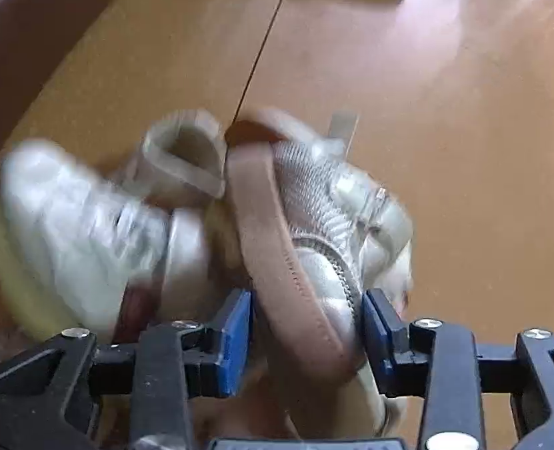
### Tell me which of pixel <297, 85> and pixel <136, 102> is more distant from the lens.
Pixel <297, 85>

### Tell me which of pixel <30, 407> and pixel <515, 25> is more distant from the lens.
Pixel <515, 25>

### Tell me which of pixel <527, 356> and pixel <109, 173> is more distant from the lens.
Pixel <109, 173>

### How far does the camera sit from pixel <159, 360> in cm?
8.6 cm

